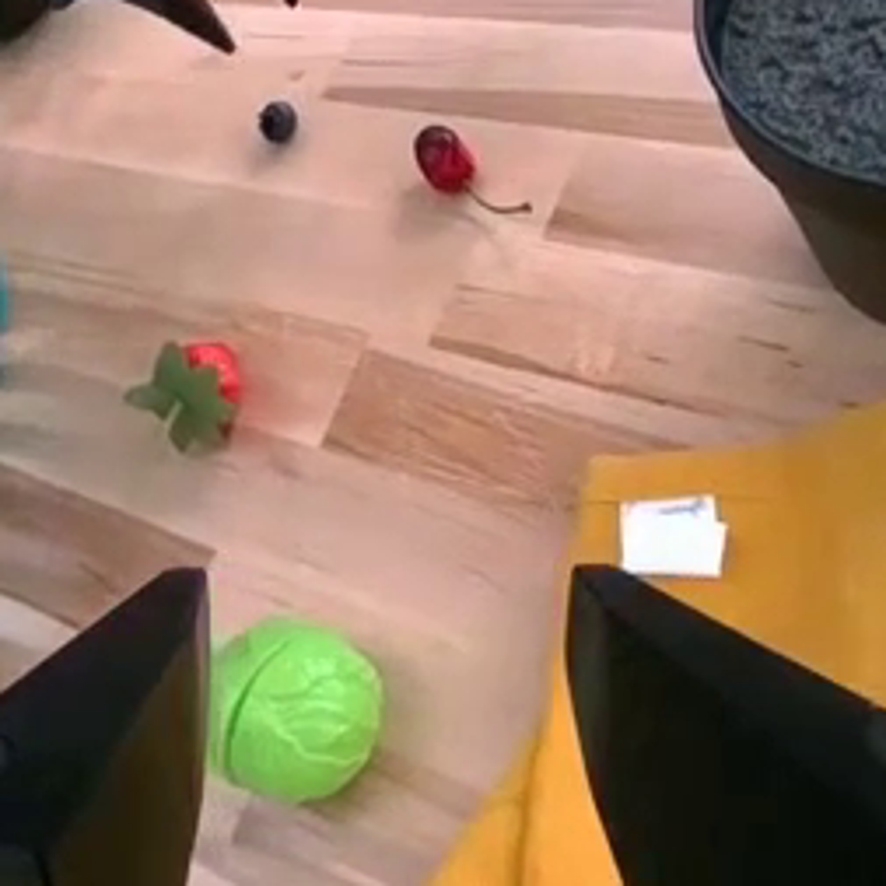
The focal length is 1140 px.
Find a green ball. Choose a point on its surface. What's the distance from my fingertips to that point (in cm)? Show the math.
Where the fingertips would meet: pixel (407, 611), depth ~ 10.9 cm
Green ball: pixel (292, 677), depth ~ 30.4 cm
Ahead = object depth - fingertip depth = 30.4 - 10.9 = 19.5 cm
Right of the fingertips ~ -1.2 cm
Down from the fingertips ~ 5.1 cm
Straight-line distance = sqrt(ahead**2 + right**2 + down**2) = sqrt(19.5**2 + (-1.2)**2 + 5.1**2) = 20.2 cm
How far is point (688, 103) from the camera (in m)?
0.377
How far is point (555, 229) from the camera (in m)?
0.378
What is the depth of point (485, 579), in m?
0.335
